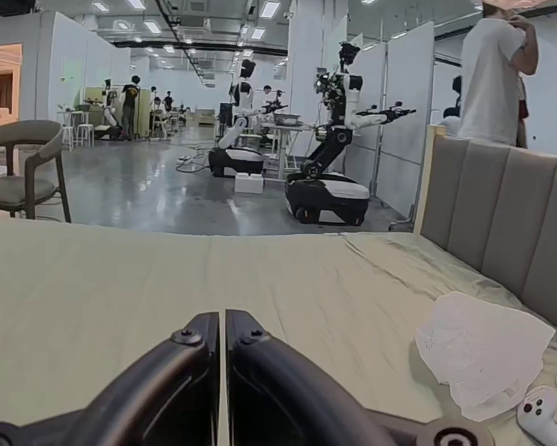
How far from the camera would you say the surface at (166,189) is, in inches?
131.2 in

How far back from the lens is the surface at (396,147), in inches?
119.1 in

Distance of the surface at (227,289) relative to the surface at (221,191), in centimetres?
286.9 cm

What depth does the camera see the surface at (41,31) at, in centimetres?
473.1 cm

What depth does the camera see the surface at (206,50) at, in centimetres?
687.3 cm

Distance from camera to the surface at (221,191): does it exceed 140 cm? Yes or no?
yes

